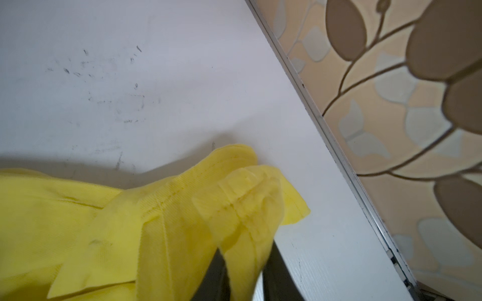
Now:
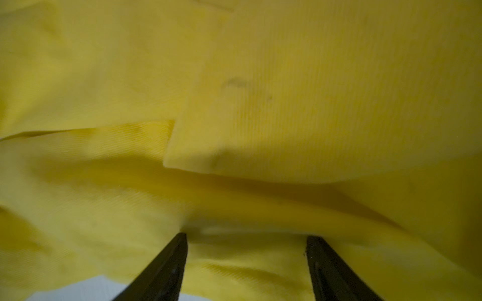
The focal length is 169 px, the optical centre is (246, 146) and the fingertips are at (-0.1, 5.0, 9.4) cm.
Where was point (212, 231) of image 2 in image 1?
out of view
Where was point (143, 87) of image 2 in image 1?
[41, 249]
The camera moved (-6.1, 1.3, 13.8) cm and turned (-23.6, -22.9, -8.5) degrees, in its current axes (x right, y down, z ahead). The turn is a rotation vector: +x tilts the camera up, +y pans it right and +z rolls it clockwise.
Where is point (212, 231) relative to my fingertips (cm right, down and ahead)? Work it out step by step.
Match in image 1: out of view, so can't triangulate
Depth by eye ≈ 9.3 cm
Right of the camera ≈ -1.9 cm
Down from the camera ≈ 4.4 cm
From the fingertips = (right, down, depth) − fingertips = (-1.9, 4.4, 9.3) − (-0.1, 5.0, 9.4) = (-1.8, -0.6, -0.1) cm
Between the fingers? yes
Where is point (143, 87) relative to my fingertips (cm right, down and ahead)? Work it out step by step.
Match in image 1: (41, 249)
Lens distortion: small, but non-square pixels can throw off triangulation
Depth by eye ≈ 7.8 cm
Right of the camera = (x − centre x) × depth ÷ focal length = (143 − 246) × 7.8 ÷ 169 = -4.8 cm
Down from the camera = (y − centre y) × depth ÷ focal length = (87 − 146) × 7.8 ÷ 169 = -2.7 cm
From the fingertips = (right, down, depth) − fingertips = (-4.8, -2.7, 7.8) − (-0.1, 5.0, 9.4) = (-4.7, -7.7, -1.6) cm
Between the fingers? no
